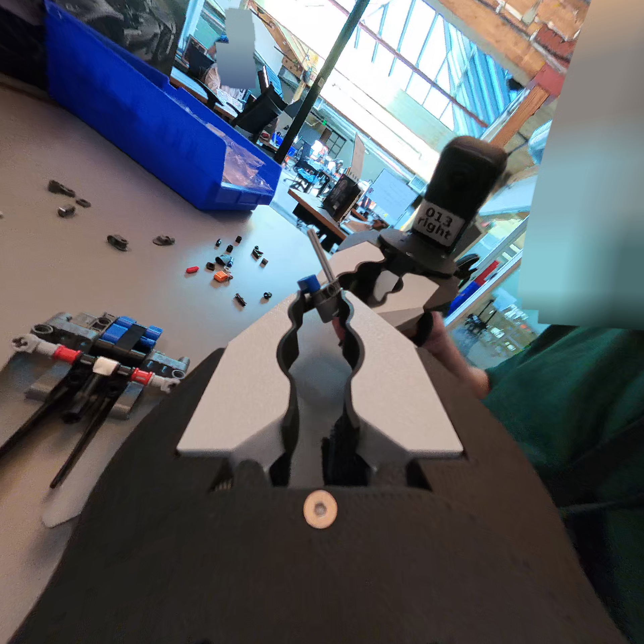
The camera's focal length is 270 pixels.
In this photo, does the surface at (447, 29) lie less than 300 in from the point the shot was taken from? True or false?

True.

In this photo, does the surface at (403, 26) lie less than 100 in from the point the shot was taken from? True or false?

False.

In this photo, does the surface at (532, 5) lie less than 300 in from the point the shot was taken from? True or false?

True.

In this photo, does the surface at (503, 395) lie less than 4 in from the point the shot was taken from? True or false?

False.

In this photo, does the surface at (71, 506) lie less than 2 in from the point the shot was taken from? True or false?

False.

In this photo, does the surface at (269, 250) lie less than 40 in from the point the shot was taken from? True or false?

True.

